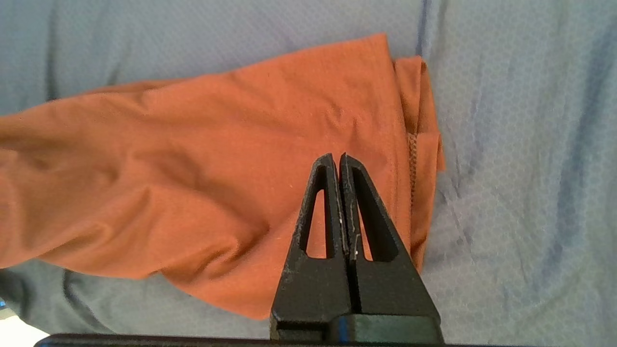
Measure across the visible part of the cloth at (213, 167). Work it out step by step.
True span ≈ 22.8 cm
Edges: (196, 77), (241, 313)
Span in pixels = √((241 - 196)² + (313 - 77)²) = 240 px
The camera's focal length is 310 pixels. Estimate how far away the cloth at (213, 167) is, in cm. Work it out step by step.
Depth = focal length × true span / span in pixels = 310 × 22.8 / 240 = 29.4 cm
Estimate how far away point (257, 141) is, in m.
0.298
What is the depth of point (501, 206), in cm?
25.5
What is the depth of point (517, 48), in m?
0.262
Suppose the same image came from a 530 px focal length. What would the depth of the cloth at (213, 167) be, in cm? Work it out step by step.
Depth = focal length × true span / span in pixels = 530 × 22.8 / 240 = 50.4 cm
